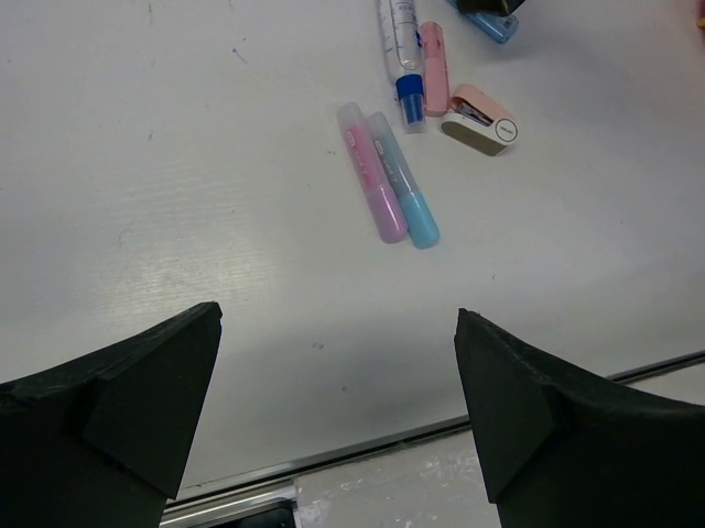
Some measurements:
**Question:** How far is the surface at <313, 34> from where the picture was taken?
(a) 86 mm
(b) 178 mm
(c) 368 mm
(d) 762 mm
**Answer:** c

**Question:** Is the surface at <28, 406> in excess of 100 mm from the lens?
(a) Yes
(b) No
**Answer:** b

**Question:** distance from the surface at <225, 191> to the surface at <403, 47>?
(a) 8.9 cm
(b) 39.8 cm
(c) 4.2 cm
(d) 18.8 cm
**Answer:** d

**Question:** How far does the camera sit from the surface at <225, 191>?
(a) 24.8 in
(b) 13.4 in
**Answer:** b

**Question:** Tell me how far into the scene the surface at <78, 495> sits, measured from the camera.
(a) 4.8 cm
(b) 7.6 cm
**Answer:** b

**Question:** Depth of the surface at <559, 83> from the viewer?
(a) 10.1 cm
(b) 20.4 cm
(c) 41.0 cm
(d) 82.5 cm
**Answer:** c

